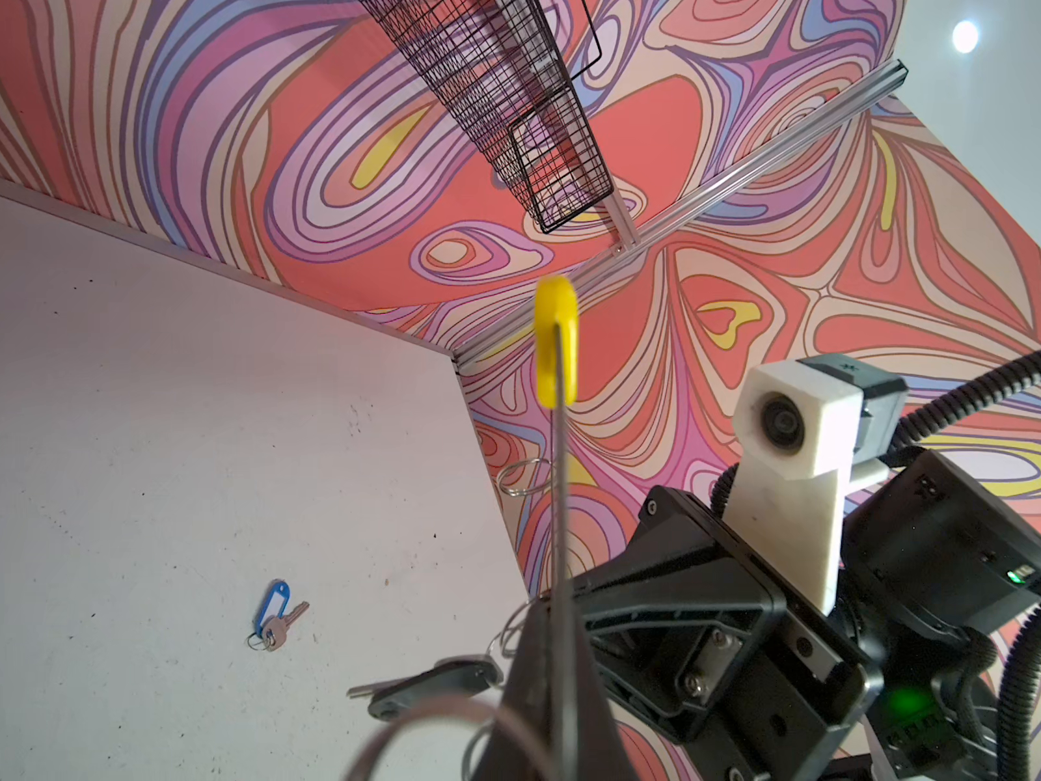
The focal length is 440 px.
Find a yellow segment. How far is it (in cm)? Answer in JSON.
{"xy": [383, 150], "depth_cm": 53.9}
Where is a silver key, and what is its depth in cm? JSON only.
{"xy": [279, 625], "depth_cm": 41.7}
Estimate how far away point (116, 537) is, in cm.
34.4
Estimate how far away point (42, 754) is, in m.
0.270
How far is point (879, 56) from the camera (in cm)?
73.2
